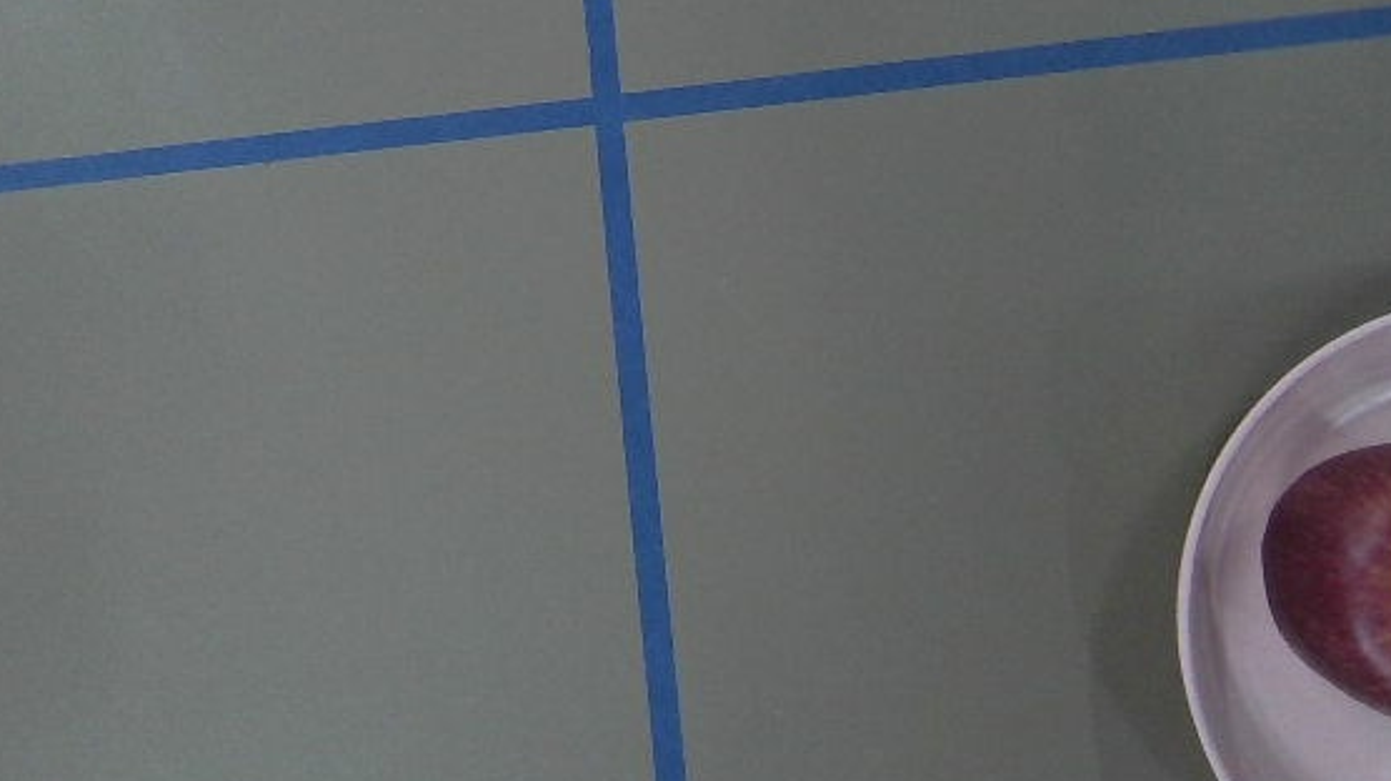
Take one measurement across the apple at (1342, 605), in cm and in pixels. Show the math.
True size ≈ 6.3 cm
Endpoints: (1342, 456), (1342, 689)
Size in pixels = 689 − 456 = 233 px
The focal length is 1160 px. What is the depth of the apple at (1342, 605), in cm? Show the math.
Distance from the camera = focal length × true size / size in pixels = 1160 × 6.3 / 233 = 31.4 cm
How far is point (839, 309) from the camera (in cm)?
39.1
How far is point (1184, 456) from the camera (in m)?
0.376
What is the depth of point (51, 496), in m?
0.411
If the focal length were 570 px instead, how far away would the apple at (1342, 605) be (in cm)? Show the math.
Distance from the camera = focal length × true size / size in pixels = 570 × 6.3 / 233 = 15.4 cm
